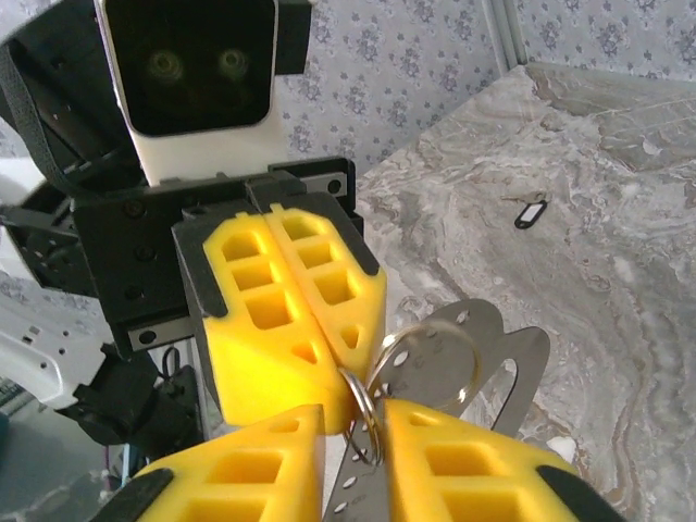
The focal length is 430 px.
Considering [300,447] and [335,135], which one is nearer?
[300,447]

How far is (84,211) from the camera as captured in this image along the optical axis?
0.123 m

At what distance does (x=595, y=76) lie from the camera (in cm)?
62.0

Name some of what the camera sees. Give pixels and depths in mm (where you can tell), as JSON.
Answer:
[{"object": "keyring", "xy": [365, 398]}, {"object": "table", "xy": [609, 163], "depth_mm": 490}, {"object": "key", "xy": [533, 200], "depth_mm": 507}]

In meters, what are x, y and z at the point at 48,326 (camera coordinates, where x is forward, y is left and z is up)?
(0.398, 0.285, -0.062)

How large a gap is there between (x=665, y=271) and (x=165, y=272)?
1.353 ft

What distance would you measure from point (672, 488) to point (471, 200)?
0.369 metres

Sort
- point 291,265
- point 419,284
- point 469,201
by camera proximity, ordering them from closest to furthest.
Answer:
1. point 291,265
2. point 419,284
3. point 469,201

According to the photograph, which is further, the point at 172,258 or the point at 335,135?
the point at 335,135

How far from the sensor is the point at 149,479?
6.2 centimetres

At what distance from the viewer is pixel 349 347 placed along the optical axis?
0.346ft

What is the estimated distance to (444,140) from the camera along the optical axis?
2.264 feet

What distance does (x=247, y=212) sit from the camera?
0.130m

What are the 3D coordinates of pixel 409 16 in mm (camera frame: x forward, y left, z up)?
(697, -99, 405)

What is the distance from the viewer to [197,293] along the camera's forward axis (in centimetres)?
10.5

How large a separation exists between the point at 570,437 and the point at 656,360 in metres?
0.092

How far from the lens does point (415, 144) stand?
28.64 inches

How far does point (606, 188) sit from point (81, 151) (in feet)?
1.619
